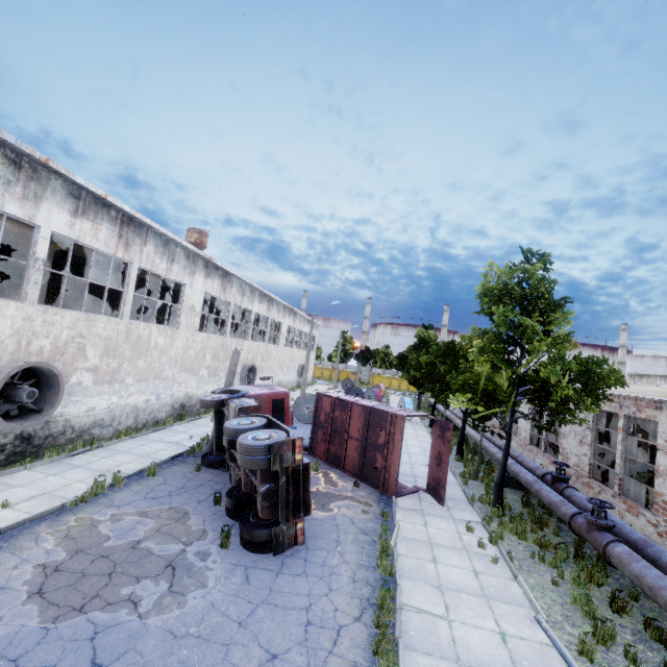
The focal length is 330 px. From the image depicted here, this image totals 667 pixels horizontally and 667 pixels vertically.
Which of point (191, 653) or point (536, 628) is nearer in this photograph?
point (191, 653)

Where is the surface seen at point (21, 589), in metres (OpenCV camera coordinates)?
(-5.74, 4.71, 6.13)

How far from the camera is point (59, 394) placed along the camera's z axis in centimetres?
1177

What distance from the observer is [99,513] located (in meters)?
8.96

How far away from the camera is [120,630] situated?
557cm

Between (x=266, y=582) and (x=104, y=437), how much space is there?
11.6 metres

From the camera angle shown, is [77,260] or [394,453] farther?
[77,260]

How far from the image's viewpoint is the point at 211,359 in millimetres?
22875

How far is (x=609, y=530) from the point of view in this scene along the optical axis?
353 inches

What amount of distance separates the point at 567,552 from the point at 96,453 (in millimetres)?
16625

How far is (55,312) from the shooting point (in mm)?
11977

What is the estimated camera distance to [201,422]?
20203 millimetres

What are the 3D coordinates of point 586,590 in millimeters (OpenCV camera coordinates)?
(5846, 5943, 7715)

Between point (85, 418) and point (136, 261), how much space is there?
7.10 meters

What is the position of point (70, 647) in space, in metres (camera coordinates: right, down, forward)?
(-4.07, 4.86, 5.16)

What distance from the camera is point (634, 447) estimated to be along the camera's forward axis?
27422 millimetres

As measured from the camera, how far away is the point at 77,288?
3228 cm

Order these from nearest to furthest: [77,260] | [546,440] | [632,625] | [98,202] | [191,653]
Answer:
[191,653], [632,625], [98,202], [546,440], [77,260]

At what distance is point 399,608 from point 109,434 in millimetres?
14170

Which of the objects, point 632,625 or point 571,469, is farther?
point 571,469

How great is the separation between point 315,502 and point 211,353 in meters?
14.5

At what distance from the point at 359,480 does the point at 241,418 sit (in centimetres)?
633

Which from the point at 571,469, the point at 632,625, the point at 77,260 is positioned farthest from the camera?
the point at 77,260
